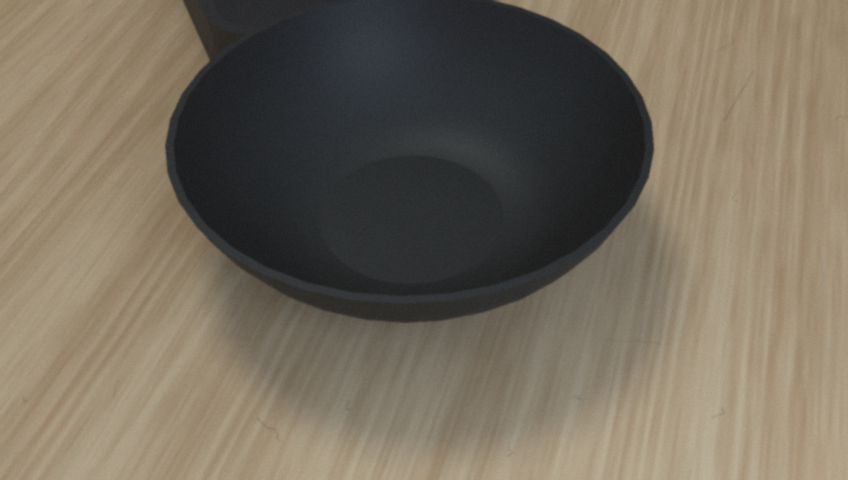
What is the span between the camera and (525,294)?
0.312m

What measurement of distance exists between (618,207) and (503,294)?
0.061 metres

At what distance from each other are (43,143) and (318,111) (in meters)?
0.124

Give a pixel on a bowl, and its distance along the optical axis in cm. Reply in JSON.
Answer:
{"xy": [409, 155], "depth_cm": 41.3}

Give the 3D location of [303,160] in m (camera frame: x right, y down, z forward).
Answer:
(-0.050, -0.033, 0.403)

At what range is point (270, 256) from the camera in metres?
0.355

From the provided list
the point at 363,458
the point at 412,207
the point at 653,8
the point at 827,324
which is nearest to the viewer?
the point at 363,458

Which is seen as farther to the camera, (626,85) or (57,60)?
(57,60)

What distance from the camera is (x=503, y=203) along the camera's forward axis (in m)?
0.392

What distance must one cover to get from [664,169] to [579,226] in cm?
7.4

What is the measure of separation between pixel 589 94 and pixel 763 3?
170 mm

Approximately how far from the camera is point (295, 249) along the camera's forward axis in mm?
371

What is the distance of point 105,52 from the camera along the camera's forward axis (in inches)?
18.71

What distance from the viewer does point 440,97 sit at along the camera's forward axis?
421 mm

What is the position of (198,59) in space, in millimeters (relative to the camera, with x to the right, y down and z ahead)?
(-109, -87, 470)

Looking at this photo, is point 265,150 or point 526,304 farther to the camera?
point 265,150

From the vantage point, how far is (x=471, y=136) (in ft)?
1.363

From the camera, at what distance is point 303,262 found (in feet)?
1.200
